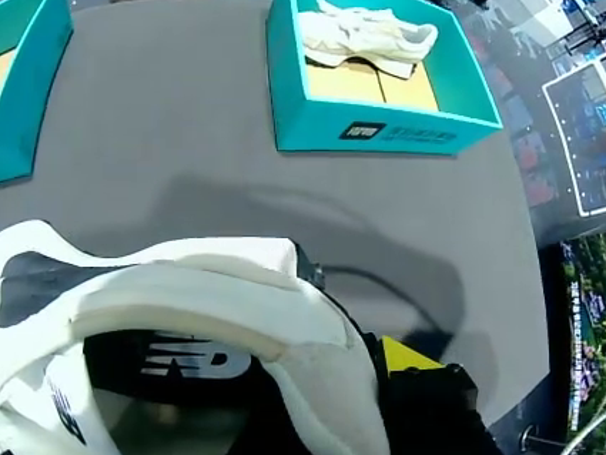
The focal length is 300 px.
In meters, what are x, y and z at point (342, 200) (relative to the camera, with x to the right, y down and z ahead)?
(0.061, -0.042, 0.463)

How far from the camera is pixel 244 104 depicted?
0.444 meters

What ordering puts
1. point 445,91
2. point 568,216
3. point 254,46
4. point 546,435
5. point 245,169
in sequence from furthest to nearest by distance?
point 568,216, point 546,435, point 445,91, point 254,46, point 245,169

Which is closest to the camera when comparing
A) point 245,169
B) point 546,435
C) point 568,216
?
point 245,169

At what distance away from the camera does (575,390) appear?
133.5cm

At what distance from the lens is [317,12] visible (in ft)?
1.437

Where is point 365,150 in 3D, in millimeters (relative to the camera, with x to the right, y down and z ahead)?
(103, -130, 489)

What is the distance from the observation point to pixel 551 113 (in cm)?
253.0

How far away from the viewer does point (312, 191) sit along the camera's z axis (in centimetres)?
45.1

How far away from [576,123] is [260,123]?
4.557 metres

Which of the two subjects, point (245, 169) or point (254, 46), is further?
point (254, 46)

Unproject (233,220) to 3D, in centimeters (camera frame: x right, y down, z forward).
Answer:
(-9.6, -1.0, 40.8)

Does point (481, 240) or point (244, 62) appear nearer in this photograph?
point (244, 62)

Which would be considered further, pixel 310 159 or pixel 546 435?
pixel 546 435

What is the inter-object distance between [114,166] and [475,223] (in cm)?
65.6

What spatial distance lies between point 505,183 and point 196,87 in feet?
2.289

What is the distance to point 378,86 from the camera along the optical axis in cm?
52.6

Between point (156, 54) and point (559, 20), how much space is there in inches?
222.28

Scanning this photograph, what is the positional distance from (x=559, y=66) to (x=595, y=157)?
1711mm

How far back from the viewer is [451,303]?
0.490 meters

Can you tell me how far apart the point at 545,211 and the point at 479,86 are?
2335 mm

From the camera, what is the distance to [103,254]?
1.128 ft

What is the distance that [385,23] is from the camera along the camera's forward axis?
1.374ft
